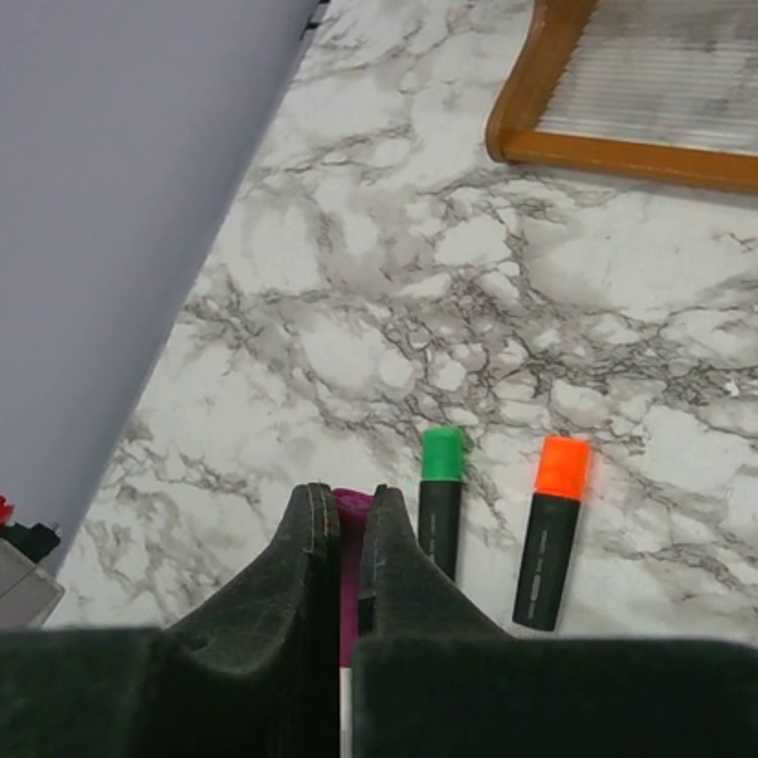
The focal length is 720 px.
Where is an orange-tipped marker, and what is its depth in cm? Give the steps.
Position in the image: (566, 461)
Edges: (527, 527), (572, 537)
Span in pixels = √((572 - 527)² + (537 - 527)²) = 46 px
Physical span ≈ 2.5 cm
Depth = focal length · physical span / span in pixels = 720 · 2.5 / 46 = 39.1 cm
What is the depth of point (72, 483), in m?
0.669
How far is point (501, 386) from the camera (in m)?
0.457
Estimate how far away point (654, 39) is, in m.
0.477
